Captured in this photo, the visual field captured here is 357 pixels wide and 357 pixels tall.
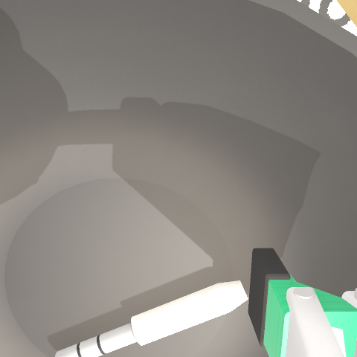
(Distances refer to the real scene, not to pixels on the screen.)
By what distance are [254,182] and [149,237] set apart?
37 mm

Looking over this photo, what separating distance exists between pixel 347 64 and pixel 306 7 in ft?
0.050

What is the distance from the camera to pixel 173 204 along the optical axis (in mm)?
135

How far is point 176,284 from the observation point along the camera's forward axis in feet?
0.470

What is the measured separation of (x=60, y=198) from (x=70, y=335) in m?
0.051

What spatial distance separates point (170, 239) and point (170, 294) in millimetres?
20

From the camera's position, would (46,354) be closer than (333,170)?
No

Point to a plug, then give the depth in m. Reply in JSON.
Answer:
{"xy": [164, 320], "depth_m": 0.137}

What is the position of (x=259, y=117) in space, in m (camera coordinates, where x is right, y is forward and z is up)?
(0.021, 0.115, 0.016)

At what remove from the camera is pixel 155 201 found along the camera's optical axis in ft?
0.439

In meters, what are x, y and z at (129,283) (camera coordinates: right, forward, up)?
(-0.016, 0.142, -0.035)

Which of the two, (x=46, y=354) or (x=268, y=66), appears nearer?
(x=268, y=66)

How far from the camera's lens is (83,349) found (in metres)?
0.140

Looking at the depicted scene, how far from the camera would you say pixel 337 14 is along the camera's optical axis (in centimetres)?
12.5

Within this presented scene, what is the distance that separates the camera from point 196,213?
13.6 cm

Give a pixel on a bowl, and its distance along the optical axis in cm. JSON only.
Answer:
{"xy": [135, 164], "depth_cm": 12.9}

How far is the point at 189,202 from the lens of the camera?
13.5cm

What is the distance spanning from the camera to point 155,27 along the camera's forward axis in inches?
3.76
